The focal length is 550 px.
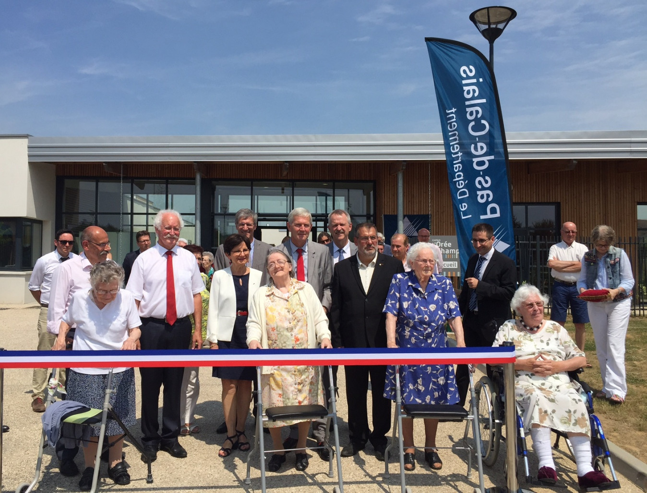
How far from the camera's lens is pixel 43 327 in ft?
19.2

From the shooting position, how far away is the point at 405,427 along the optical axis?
4395 mm

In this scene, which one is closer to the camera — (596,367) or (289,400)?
(289,400)

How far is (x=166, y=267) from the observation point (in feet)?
15.0

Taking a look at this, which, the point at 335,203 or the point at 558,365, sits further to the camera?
the point at 335,203

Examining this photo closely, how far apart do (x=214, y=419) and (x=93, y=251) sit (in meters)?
2.16

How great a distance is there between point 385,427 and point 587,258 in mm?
3193

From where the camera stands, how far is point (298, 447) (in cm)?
437

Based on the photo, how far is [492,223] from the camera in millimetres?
6609

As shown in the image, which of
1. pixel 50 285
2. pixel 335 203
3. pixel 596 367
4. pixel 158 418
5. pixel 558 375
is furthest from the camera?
pixel 335 203

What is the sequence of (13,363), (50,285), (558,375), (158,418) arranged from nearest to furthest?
(13,363) → (558,375) → (158,418) → (50,285)

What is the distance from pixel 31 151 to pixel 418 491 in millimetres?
15353

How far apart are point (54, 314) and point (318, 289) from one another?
7.71 ft

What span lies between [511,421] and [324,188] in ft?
45.2

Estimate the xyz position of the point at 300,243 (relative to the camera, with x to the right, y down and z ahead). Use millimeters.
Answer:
(-210, -24, 5051)

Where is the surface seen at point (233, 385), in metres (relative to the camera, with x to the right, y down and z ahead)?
(-0.77, 1.18, 4.64)

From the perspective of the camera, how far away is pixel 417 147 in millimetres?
14656

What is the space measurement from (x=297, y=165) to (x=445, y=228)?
4.83 m

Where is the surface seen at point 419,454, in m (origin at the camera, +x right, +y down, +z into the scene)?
(0.81, 1.76, 4.62)

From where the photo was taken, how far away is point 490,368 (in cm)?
452

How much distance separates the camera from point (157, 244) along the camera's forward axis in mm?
4723

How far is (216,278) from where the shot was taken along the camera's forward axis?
4703mm

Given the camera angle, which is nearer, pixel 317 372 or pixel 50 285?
pixel 317 372
